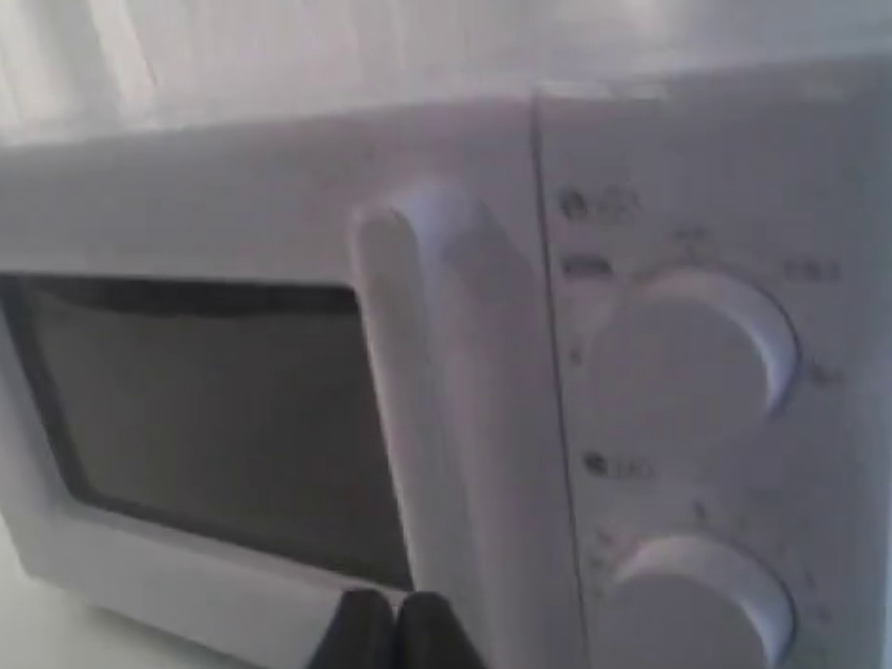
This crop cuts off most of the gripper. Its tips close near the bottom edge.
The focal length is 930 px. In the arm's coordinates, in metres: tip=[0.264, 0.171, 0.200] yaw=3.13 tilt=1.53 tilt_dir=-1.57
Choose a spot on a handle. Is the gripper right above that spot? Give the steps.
Handle: at (430, 362)
Spot straight below the gripper: below the picture
Gap right in the picture: about 0.012 m
Gap up in the picture: about 0.137 m
Picture right, in the arm's axes = (cos(yaw), sin(yaw)) = (cos(3.13), sin(3.13)) = (-1.000, 0.012)
Picture up, in the arm's axes = (-sin(yaw), cos(yaw)) = (-0.012, -1.000)
Move = gap right * picture right + gap up * picture up = 0.012 * (-1.000, 0.012) + 0.137 * (-0.012, -1.000) = (-0.014, -0.137) m
New position = tip + move = (0.264, 0.171) + (-0.014, -0.137) = (0.250, 0.034) m
Distance to move = sqrt((-0.014)^2 + (-0.137)^2) = 0.138 m
Lined up (within 0.02 m)? 0.138 >= 0.02, so no
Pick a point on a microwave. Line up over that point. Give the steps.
Microwave: at (408, 436)
Spot straight below the gripper: below the picture
Gap right in the picture: about 0.002 m
Gap up in the picture: about 0.142 m
Picture right, in the arm's axes = (cos(yaw), sin(yaw)) = (cos(3.13), sin(3.13)) = (-1.000, 0.012)
Picture up, in the arm's axes = (-sin(yaw), cos(yaw)) = (-0.012, -1.000)
Move = gap right * picture right + gap up * picture up = 0.002 * (-1.000, 0.012) + 0.142 * (-0.012, -1.000) = (-0.004, -0.142) m
New position = tip + move = (0.264, 0.171) + (-0.004, -0.142) = (0.260, 0.029) m
Distance to move = sqrt((-0.004)^2 + (-0.142)^2) = 0.142 m
Already lined up (within 0.02 m)? 0.142 >= 0.02, so no
